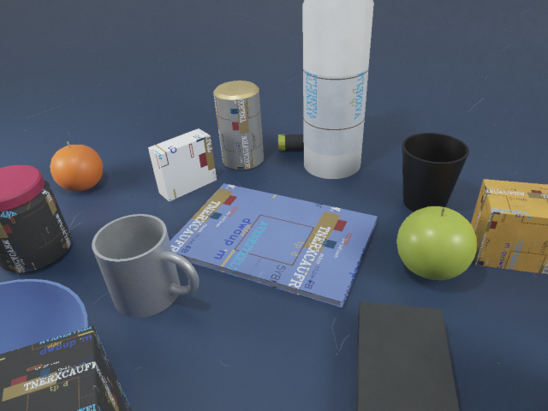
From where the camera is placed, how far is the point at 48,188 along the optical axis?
50.4 centimetres

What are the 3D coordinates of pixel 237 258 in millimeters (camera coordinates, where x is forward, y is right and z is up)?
(505, -42, -61)

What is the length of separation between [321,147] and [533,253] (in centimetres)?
29.3

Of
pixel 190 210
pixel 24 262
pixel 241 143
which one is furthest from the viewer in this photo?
pixel 241 143

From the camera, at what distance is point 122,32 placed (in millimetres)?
1387

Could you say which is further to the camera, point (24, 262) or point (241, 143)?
point (241, 143)

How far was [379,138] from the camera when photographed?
29.22 inches

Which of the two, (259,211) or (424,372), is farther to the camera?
(259,211)

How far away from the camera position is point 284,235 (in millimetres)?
534

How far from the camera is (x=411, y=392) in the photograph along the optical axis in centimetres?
34.9

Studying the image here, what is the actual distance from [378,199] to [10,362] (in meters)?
0.472

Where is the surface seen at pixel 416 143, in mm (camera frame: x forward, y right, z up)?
(573, 187, 82)

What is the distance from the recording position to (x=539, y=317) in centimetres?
43.0

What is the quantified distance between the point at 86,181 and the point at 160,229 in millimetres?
231

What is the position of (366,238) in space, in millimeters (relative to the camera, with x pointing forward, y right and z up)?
(522, 110, -39)

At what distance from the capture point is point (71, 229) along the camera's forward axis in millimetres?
578

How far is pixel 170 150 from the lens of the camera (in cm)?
58.4

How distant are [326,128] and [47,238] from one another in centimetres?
37.7

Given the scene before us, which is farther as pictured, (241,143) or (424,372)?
(241,143)

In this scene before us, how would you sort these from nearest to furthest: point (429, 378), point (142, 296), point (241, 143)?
point (429, 378)
point (142, 296)
point (241, 143)

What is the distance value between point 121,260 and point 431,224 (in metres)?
0.306

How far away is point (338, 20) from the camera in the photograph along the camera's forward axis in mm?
516

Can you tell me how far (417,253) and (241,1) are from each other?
152.6 cm
